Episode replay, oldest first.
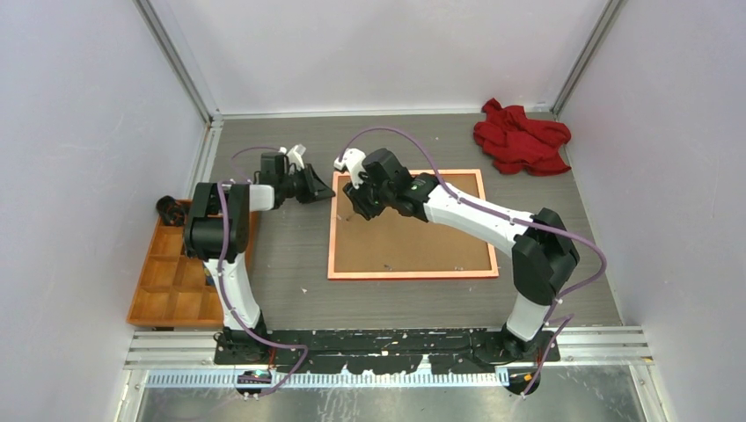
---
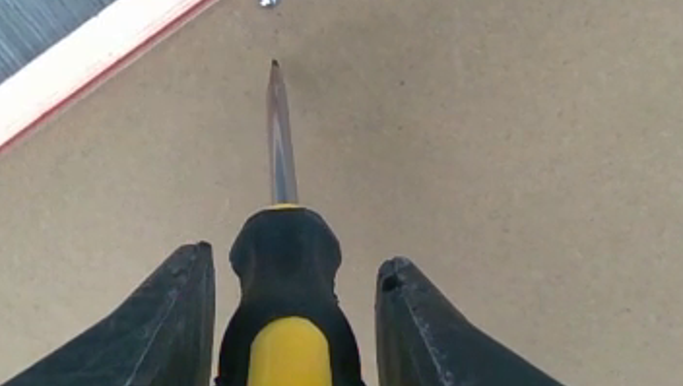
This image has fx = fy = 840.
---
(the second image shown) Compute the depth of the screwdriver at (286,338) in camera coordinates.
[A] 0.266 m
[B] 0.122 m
[B] 0.122 m
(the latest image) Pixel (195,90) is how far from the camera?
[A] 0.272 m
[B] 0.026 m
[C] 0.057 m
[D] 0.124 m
[A] 0.272 m
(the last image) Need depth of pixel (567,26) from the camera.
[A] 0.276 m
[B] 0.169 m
[A] 0.276 m
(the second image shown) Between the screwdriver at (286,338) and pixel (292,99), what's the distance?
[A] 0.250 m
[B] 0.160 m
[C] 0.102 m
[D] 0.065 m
[B] 0.160 m
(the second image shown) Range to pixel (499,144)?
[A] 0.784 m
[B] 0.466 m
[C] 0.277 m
[C] 0.277 m
